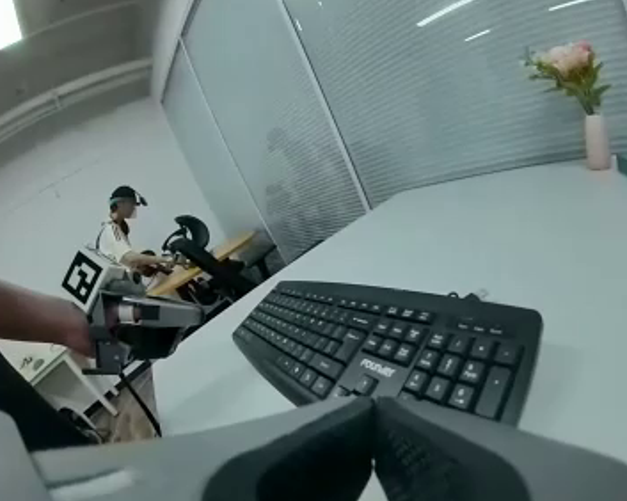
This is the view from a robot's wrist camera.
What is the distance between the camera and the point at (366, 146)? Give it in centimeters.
111
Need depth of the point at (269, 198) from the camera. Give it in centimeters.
193
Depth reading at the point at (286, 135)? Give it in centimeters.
146
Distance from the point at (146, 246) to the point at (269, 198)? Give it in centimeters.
163
